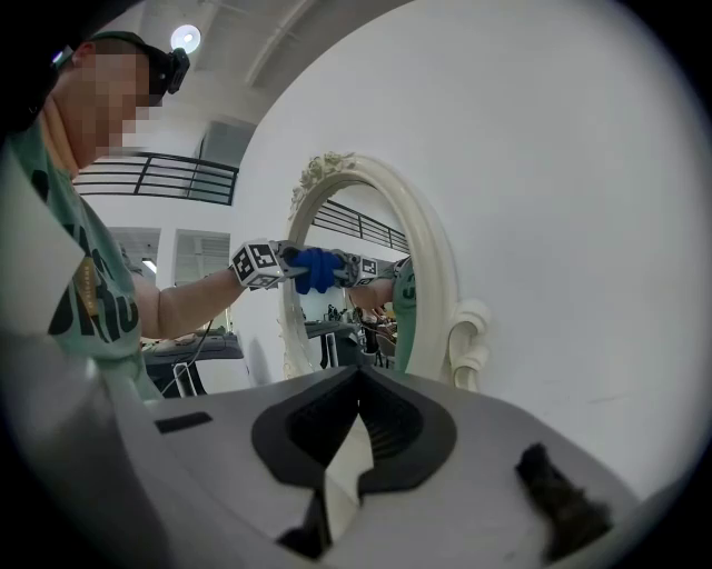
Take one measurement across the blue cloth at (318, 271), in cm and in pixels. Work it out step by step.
Physical span ≈ 12.1 cm
Endpoints: (312, 247), (323, 292)
Span in pixels = sqrt((323 - 312)^2 + (292 - 247)^2) = 46 px
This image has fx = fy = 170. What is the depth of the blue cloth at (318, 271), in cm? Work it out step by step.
Distance from the camera = focal length * physical span / span in pixels = 170 * 12.1 / 46 = 44.7 cm
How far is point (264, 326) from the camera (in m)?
0.80
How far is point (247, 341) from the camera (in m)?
1.15
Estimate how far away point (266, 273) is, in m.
0.29
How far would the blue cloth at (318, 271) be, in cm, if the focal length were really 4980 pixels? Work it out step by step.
Distance from the camera = focal length * physical span / span in pixels = 4980 * 12.1 / 46 = 1310.0 cm
